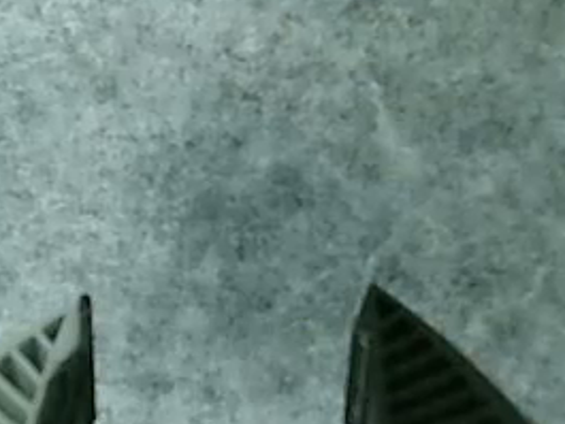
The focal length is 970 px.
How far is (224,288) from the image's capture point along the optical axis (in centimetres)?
14.2

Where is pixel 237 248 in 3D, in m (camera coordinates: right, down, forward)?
(-0.007, 0.005, 0.141)

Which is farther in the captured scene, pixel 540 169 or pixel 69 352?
pixel 540 169

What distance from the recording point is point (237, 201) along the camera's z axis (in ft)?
0.459

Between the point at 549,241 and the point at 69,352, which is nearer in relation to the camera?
the point at 69,352

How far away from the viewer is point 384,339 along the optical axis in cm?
11.4

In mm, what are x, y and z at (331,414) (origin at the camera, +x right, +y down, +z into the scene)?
(7, 30, 145)

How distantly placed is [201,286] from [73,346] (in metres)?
0.032

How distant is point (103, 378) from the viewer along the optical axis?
0.142 meters

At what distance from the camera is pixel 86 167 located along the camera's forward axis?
13.8cm

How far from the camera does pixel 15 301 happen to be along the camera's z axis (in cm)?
14.0

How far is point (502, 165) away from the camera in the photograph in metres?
0.142

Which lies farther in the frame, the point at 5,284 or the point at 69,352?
the point at 5,284

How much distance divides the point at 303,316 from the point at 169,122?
0.034 m

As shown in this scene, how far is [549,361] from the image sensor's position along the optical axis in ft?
0.484

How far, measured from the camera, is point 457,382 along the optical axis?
106 millimetres

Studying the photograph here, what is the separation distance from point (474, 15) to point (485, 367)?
0.051 m

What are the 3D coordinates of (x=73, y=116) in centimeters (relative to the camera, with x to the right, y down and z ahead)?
(-3.0, -1.4, 13.7)
